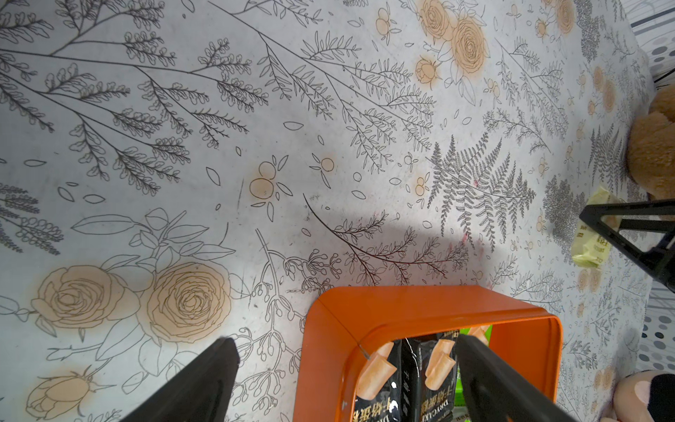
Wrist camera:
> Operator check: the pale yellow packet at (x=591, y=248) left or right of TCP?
right
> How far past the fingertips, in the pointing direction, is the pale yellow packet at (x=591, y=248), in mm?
134 mm
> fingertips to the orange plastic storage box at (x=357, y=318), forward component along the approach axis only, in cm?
2.1 cm
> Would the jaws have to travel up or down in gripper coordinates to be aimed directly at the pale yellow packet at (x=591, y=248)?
down
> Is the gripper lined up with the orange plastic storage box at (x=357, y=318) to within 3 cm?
yes
